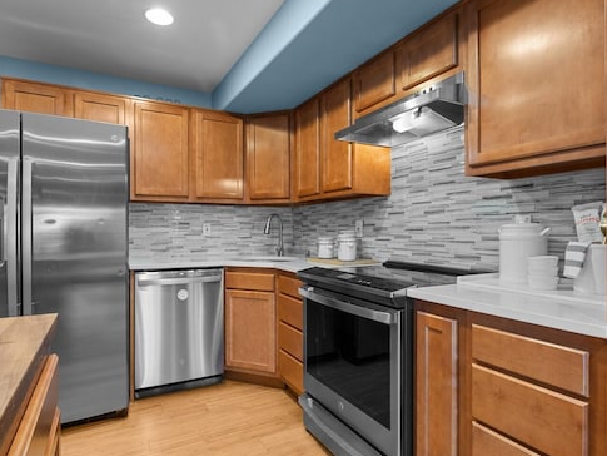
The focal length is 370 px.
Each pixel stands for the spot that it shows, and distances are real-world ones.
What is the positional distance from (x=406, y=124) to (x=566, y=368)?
134 cm

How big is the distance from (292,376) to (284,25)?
2.18m

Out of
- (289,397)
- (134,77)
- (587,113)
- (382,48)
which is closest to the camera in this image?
(587,113)

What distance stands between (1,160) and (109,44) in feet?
3.73

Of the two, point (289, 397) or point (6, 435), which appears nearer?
point (6, 435)

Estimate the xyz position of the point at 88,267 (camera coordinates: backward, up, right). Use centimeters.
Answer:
(-219, -24, -129)

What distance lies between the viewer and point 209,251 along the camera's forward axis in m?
3.41

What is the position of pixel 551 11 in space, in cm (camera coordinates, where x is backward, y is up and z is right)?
(-140, 79, 91)

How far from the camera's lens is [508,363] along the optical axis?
1171 mm

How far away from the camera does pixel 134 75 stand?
3066 millimetres

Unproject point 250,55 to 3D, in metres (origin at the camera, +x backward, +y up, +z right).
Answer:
(-2.62, 1.21, -0.37)

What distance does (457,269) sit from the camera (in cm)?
204

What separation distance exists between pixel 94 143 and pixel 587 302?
98.4 inches

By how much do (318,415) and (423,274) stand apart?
0.94 meters

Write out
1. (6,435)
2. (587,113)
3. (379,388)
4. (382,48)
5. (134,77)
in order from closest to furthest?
(6,435)
(587,113)
(379,388)
(382,48)
(134,77)

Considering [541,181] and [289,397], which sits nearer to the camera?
[541,181]

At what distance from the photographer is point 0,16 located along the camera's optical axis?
223cm

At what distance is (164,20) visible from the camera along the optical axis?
2.32 meters

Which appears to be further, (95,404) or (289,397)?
(289,397)

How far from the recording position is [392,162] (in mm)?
2537

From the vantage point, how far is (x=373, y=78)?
2259 mm

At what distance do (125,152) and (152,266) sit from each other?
776 mm

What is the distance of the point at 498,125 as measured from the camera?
61.9 inches
